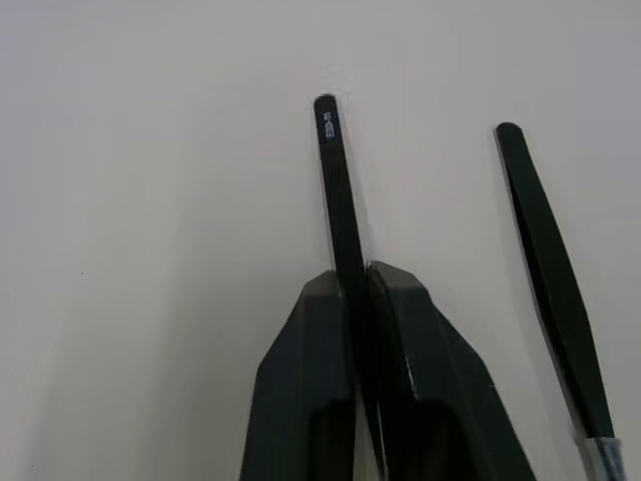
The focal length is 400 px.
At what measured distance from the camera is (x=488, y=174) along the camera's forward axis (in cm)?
11.4

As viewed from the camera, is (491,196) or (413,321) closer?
(413,321)

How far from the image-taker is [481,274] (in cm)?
10.1

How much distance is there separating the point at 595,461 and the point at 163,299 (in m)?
0.105

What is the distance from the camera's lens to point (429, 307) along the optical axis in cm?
7.1

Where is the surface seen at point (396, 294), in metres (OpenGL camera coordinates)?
(0.014, -0.010, -0.074)

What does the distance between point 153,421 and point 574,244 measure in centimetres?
11.4

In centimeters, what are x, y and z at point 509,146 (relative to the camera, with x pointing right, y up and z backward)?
(5.6, 2.7, -11.6)

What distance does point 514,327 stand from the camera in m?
0.095

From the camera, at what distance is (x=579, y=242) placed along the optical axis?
4.06 inches

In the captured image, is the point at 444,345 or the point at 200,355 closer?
the point at 444,345

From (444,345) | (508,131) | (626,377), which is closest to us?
(444,345)

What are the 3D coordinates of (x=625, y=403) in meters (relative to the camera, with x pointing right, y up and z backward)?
(0.067, -0.036, -0.085)

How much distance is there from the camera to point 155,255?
10.9cm

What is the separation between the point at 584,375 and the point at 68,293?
12.8 cm

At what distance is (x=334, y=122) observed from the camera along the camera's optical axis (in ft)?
0.398

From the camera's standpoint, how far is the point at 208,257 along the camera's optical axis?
0.353 ft

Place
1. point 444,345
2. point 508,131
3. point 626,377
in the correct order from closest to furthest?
point 444,345 < point 626,377 < point 508,131

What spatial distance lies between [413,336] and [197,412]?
2.18 inches

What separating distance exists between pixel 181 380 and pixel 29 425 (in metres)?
0.036

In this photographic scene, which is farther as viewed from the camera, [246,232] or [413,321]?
[246,232]

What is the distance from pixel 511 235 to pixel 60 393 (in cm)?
12.1

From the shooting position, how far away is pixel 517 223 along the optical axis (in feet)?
0.352
